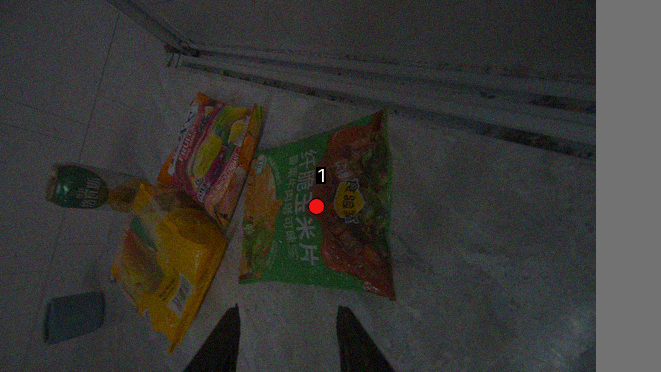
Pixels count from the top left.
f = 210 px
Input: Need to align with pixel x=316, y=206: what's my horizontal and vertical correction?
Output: Right 24 mm, then up 9 mm.
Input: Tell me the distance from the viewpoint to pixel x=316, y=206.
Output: 163 mm.
